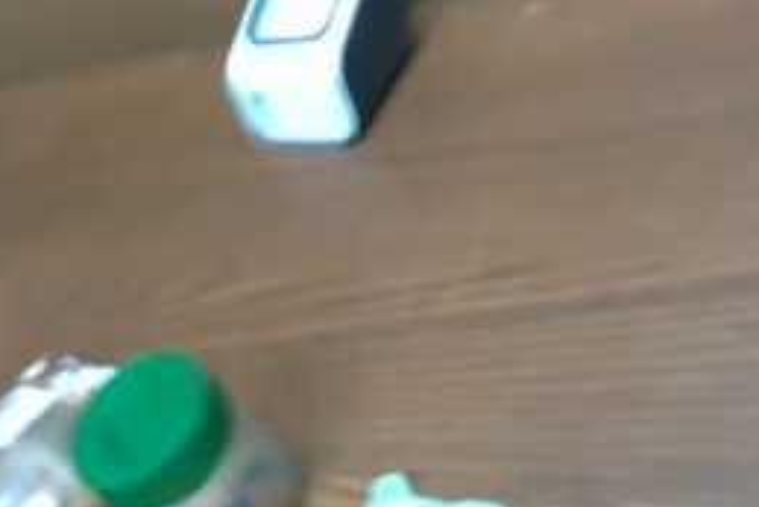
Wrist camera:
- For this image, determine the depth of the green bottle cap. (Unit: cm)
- 37.0 cm.
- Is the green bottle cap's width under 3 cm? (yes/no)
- No.
